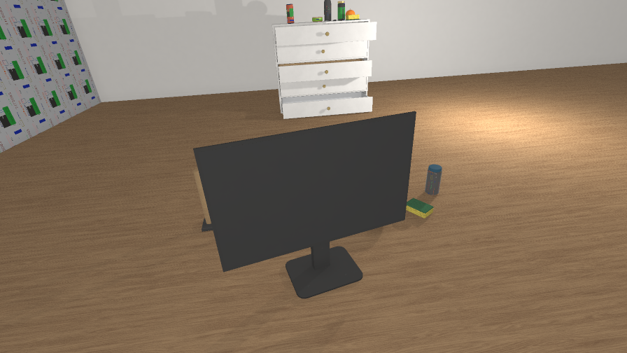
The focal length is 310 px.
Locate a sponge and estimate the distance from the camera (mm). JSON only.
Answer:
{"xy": [419, 208], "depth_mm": 1255}

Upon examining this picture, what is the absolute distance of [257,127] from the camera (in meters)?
2.394

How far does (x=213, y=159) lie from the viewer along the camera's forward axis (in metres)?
0.724

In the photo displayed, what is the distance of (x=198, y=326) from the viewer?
0.853 metres

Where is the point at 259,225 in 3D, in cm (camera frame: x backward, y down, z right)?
(-84.8, 13.5, -14.6)

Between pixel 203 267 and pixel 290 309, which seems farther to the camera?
pixel 203 267

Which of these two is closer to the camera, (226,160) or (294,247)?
(226,160)

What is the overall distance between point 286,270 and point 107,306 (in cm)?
54.3

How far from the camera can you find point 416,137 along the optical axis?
2034mm

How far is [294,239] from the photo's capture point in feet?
2.988

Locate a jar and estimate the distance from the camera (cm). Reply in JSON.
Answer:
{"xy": [433, 179], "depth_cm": 135.5}

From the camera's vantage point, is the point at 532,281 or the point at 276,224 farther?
the point at 532,281

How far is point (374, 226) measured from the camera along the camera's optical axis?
100.6 centimetres

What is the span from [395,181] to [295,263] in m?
0.426

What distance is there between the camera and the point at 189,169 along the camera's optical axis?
1.762m

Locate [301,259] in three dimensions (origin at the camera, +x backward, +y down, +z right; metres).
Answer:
(-1.054, 0.282, -0.042)

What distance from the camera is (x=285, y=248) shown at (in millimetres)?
912

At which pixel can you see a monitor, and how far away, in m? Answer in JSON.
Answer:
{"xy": [307, 195], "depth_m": 0.862}

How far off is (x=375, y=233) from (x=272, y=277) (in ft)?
1.379

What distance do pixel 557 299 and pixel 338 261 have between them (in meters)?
0.629
